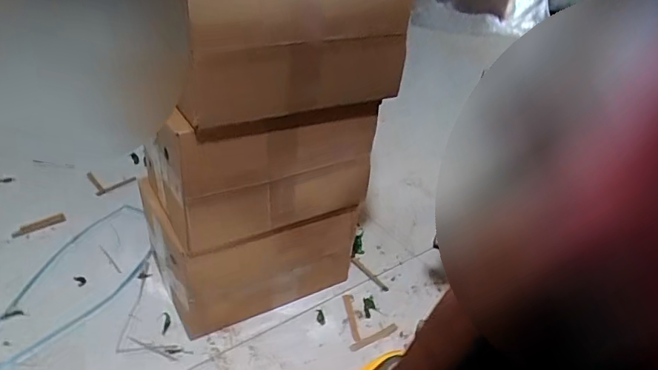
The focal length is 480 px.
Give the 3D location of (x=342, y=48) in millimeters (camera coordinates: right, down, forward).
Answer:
(19, -186, 658)

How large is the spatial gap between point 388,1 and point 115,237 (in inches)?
29.77

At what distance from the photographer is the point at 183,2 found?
17.41 inches

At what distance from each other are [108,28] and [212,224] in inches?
12.19

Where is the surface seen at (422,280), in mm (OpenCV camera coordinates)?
(187, 190, 964)

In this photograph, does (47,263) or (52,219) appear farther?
(52,219)

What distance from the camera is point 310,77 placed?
2.189ft

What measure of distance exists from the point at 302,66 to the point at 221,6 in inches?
7.06

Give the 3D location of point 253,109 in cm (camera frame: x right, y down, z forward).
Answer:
(-10.4, -10.4, 66.8)

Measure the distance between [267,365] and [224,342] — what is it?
8.6cm

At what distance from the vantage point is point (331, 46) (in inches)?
25.13

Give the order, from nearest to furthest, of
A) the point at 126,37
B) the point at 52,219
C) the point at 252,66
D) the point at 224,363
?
the point at 252,66
the point at 126,37
the point at 224,363
the point at 52,219

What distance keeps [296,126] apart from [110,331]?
459 mm

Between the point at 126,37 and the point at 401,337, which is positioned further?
the point at 401,337

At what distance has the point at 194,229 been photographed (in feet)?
2.139

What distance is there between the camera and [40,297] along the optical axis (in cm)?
82.6

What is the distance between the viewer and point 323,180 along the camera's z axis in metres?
0.743

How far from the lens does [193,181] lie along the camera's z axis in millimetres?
595

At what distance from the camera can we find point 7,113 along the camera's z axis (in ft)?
4.057

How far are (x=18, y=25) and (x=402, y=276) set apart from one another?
82.5cm

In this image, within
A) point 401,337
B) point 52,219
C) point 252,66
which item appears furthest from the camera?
point 52,219

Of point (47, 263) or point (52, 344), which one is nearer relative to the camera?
point (52, 344)

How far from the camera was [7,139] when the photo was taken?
4.527 ft
